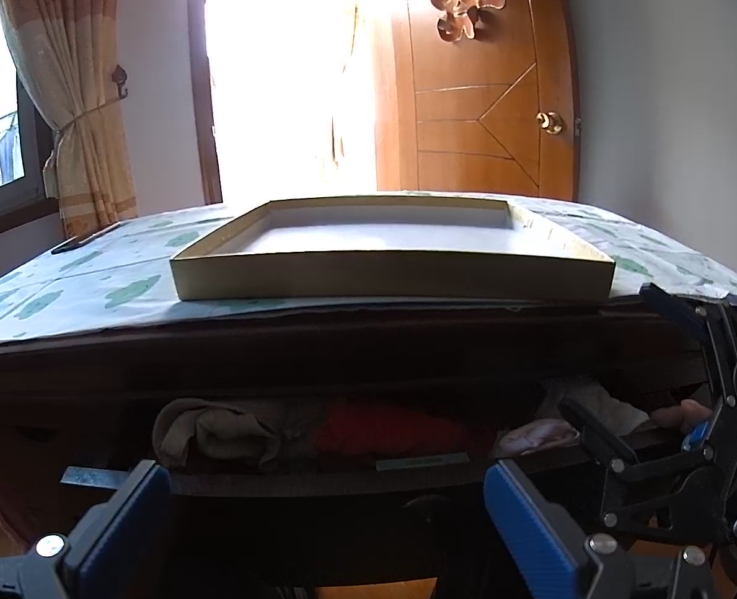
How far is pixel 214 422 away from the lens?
18.8 cm

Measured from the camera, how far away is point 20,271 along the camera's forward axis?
1.318ft

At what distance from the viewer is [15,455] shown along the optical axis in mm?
259

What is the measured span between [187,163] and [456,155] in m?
0.90

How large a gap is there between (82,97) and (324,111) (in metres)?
2.22

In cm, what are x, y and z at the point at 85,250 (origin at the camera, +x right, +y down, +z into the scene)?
(-40.2, -8.7, 43.5)

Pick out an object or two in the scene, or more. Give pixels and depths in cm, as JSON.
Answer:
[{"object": "shallow cardboard tray", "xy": [393, 279], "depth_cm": 22.2}, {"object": "cloud-print tablecloth", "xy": [46, 298], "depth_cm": 26.5}, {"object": "wooden door", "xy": [492, 87], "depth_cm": 101.7}, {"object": "beige garment", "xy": [213, 434], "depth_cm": 18.8}]

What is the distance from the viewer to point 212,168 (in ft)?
3.80

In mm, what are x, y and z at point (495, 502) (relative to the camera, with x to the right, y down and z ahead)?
(38, 57, 94)

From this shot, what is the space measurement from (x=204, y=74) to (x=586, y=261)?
1.28m

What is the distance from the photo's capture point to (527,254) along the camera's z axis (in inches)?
8.45

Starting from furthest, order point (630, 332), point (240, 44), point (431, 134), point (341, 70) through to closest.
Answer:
point (341, 70)
point (240, 44)
point (431, 134)
point (630, 332)

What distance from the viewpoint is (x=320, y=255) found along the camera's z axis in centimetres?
21.8

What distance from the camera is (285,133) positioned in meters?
2.69

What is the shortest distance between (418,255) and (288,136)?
9.358 feet

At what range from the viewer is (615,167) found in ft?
2.73

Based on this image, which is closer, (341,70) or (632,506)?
(632,506)

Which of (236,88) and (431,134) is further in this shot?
(236,88)
